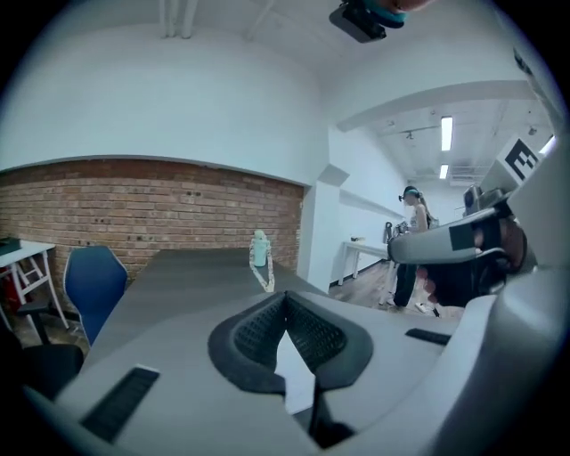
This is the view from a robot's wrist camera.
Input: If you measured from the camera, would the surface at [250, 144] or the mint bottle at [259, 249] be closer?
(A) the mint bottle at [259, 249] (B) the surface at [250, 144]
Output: (A)
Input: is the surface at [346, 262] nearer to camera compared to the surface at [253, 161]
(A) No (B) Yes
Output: (A)
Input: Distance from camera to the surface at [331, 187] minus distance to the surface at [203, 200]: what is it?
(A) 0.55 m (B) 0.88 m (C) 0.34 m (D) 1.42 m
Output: (A)
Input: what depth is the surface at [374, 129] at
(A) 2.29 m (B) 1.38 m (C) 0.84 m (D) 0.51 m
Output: (A)
